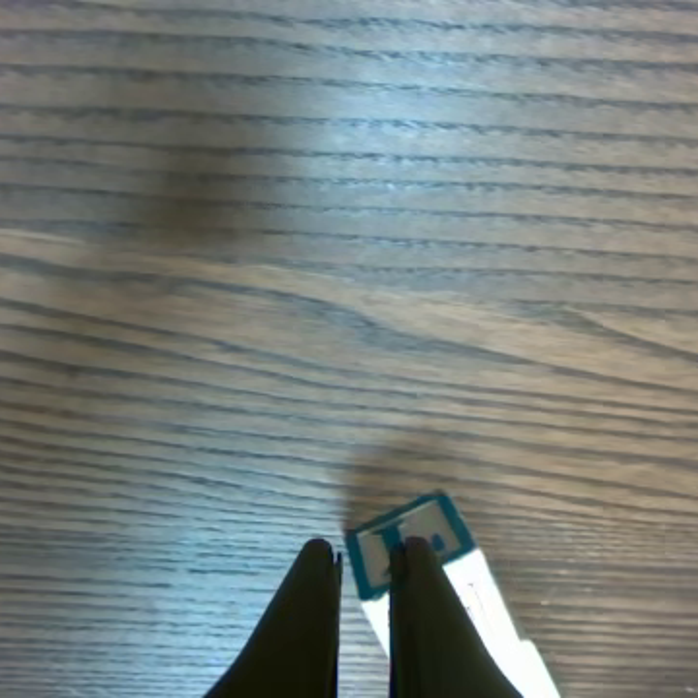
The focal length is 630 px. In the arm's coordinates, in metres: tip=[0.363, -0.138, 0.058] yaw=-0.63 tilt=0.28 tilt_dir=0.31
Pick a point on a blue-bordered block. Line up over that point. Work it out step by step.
Blue-bordered block: pixel (425, 520)
Where the gripper would land: (310, 424)
Error right in the picture ≈ 0.028 m
Error up in the picture ≈ -0.023 m
Picture right, in the arm's axes = (cos(yaw), sin(yaw)) = (cos(-0.63), sin(-0.63)) = (0.808, -0.589)
Picture up, in the arm's axes = (-sin(yaw), cos(yaw)) = (0.589, 0.808)
Move = error right * picture right + error up * picture up = 0.028 * (0.808, -0.589) + (-0.023) * (0.589, 0.808) = (0.009, -0.035) m
Target = tip + move = (0.363, -0.138) + (0.009, -0.035) = (0.372, -0.173) m
Length of the move = sqrt(0.009^2 + (-0.035)^2) = 0.036 m
Lined up before moving (within 0.02 m)? 0.036 >= 0.02, so no
